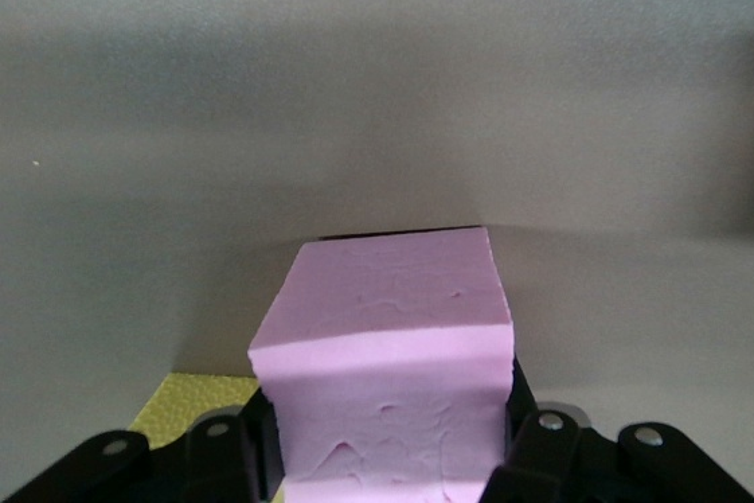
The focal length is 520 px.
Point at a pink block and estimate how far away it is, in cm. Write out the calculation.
Location: (381, 351)
Opposite edges: (261, 383), (513, 361)
Span in the image = sqrt((513 - 261)^2 + (383 - 361)^2) = 253 px
Physical span ≈ 5.8 cm
Depth = focal length * physical span / span in the image = 520 * 5.8 / 253 = 11.9 cm
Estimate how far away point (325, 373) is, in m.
0.118
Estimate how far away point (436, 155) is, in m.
0.168
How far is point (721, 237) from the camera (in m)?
0.171
